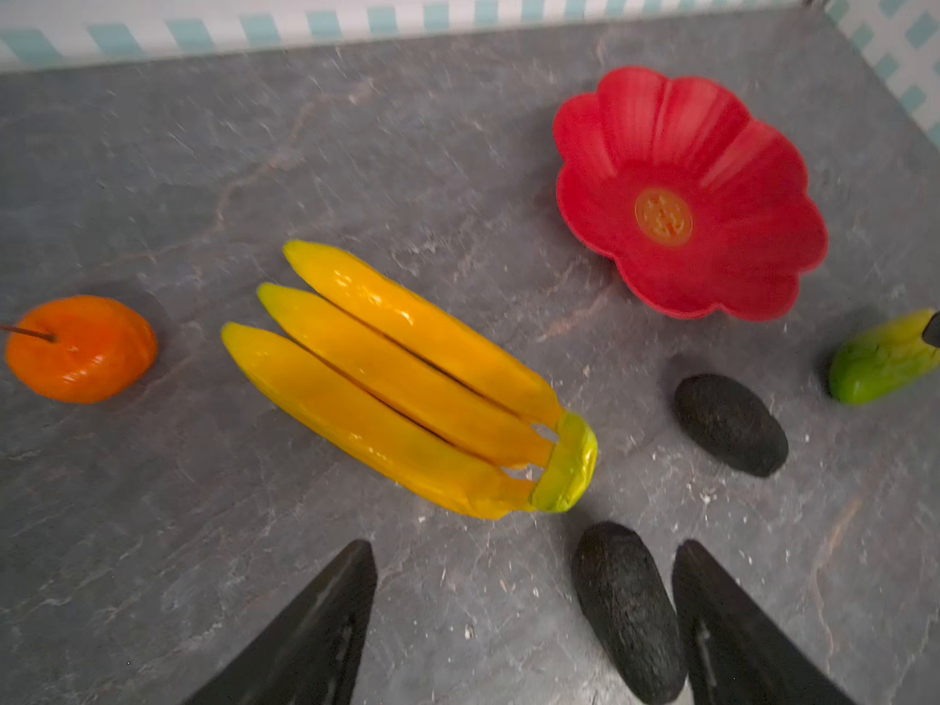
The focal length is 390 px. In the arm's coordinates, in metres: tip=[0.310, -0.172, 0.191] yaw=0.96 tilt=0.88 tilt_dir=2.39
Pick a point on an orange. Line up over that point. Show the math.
Orange: pixel (81, 348)
Where the gripper would land: (468, 539)
Offset right in the image ≈ -0.226 m
Offset up in the image ≈ 0.097 m
Image right, in the arm's axes = (cos(yaw), sin(yaw)) = (cos(0.96), sin(0.96)) = (0.574, 0.819)
Image up, in the arm's axes = (-sin(yaw), cos(yaw)) = (-0.819, 0.574)
Move = offset right × image right + offset up × image up = -0.226 × (0.574, 0.819) + 0.097 × (-0.819, 0.574) = (-0.209, -0.129) m
Target = tip + move = (0.310, -0.172) + (-0.209, -0.129) = (0.101, -0.301) m
Length of the move = √((-0.209)² + (-0.129)²) = 0.246 m
Lined up already (within 0.02 m)? 0.246 ≥ 0.02, so no
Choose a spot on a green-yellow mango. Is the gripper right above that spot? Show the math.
Green-yellow mango: pixel (885, 357)
Where the gripper would land: (468, 539)
Offset right in the image ≈ 0.330 m
Offset up in the image ≈ 0.122 m
Image right, in the arm's axes = (cos(yaw), sin(yaw)) = (cos(0.96), sin(0.96)) = (0.574, 0.819)
Image up, in the arm's axes = (-sin(yaw), cos(yaw)) = (-0.819, 0.574)
Move = offset right × image right + offset up × image up = 0.330 × (0.574, 0.819) + 0.122 × (-0.819, 0.574) = (0.090, 0.340) m
Target = tip + move = (0.310, -0.172) + (0.090, 0.340) = (0.400, 0.168) m
Length of the move = √(0.090² + 0.340²) = 0.352 m
Lined up (within 0.02 m)? 0.352 ≥ 0.02, so no
